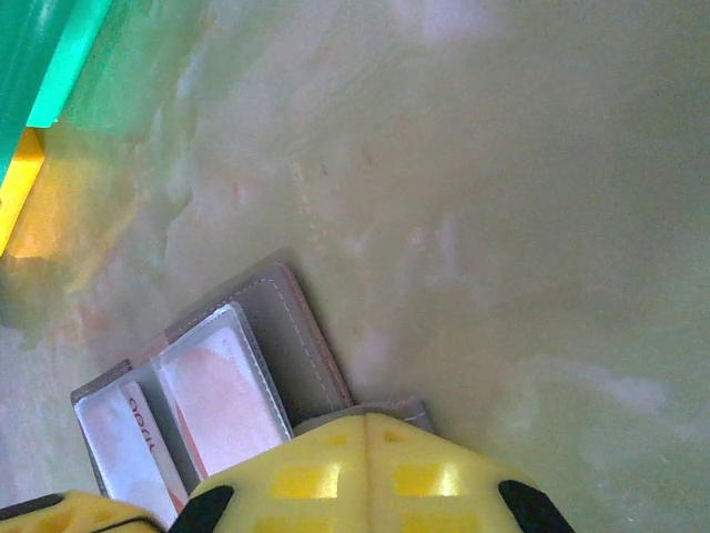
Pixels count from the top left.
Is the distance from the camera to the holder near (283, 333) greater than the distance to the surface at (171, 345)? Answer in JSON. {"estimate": false}
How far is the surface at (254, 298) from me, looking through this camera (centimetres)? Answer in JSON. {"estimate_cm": 11.1}
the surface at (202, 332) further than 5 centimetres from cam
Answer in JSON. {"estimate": true}
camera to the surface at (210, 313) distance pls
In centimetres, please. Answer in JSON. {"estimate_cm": 12.3}
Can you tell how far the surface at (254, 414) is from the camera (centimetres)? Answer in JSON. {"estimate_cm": 10.9}
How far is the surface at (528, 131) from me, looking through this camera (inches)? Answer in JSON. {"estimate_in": 2.7}
